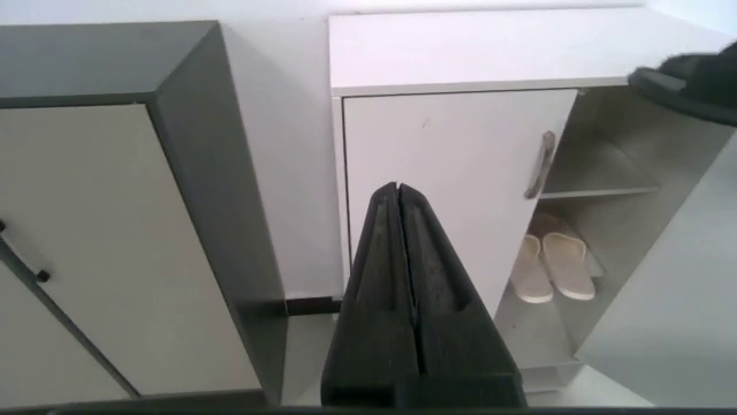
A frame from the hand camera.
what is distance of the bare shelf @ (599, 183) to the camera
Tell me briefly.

Roughly 22.6 in from the viewpoint.

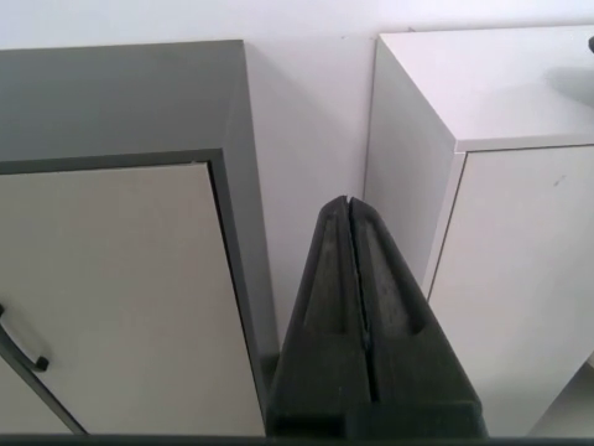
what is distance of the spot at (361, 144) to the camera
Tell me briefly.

Roughly 23.2 in from the viewpoint.

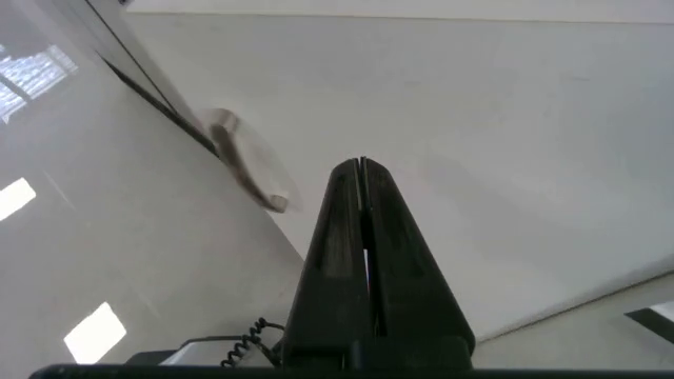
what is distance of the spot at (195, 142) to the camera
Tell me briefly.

Roughly 45.2 in from the viewpoint.

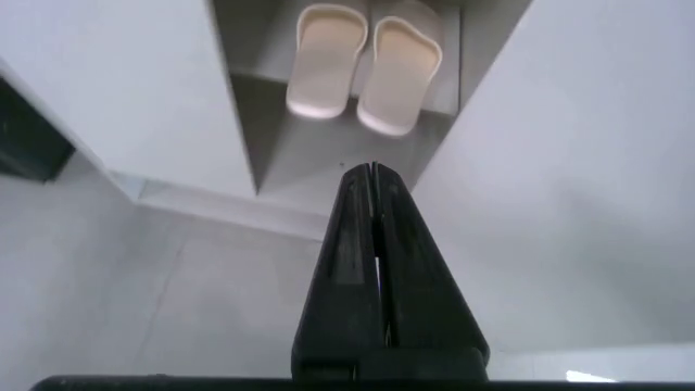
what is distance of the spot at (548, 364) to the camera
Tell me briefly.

Roughly 26.1 in from the viewpoint.

